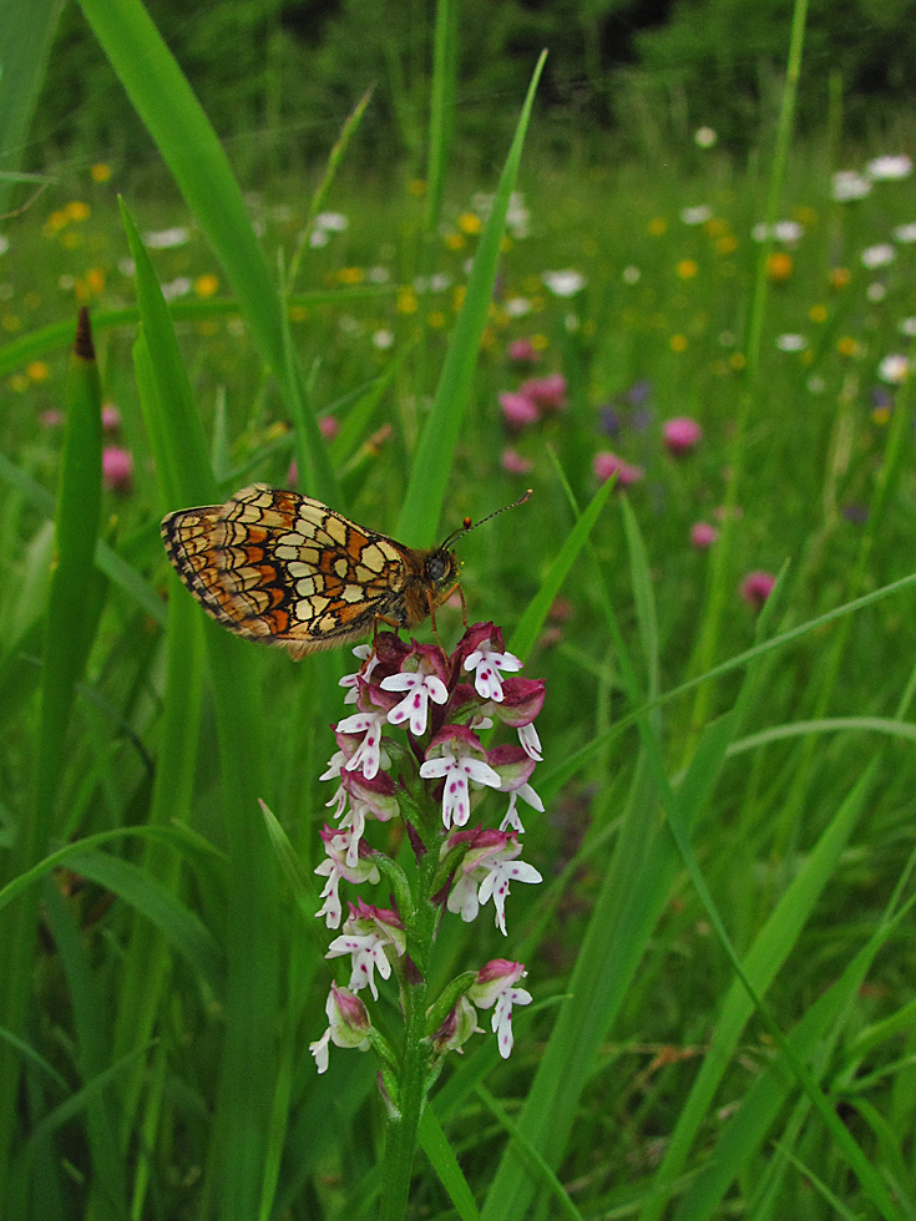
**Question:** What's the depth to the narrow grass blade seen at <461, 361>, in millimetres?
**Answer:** ~152 mm

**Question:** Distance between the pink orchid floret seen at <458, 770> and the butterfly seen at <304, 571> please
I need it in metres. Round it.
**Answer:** ~0.04 m

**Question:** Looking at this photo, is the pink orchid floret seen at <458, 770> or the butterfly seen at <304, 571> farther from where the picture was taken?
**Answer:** the butterfly

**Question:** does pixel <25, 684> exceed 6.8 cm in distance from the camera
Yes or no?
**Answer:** yes

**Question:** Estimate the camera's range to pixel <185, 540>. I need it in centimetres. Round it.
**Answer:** ~14 cm

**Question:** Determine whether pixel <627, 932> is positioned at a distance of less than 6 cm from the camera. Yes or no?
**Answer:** no

